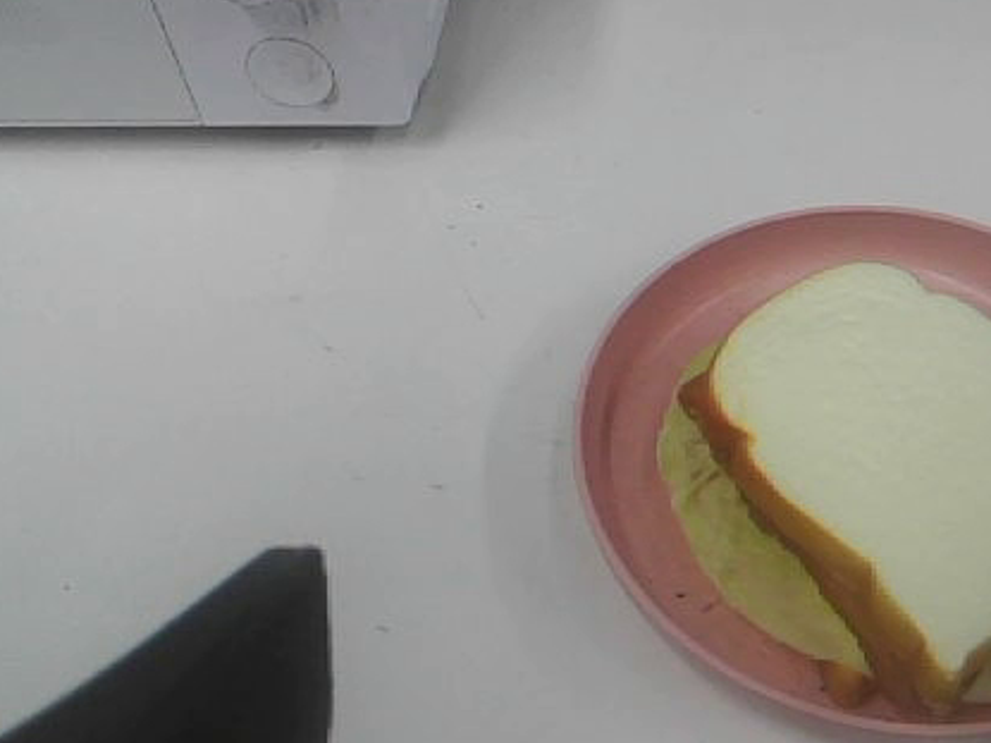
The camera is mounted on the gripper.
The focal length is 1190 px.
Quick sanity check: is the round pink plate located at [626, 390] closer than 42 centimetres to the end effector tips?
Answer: Yep
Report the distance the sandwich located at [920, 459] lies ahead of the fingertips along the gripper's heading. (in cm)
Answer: 21.9 centimetres
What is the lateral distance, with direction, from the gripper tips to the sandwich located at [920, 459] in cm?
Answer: Right: 8.0 centimetres
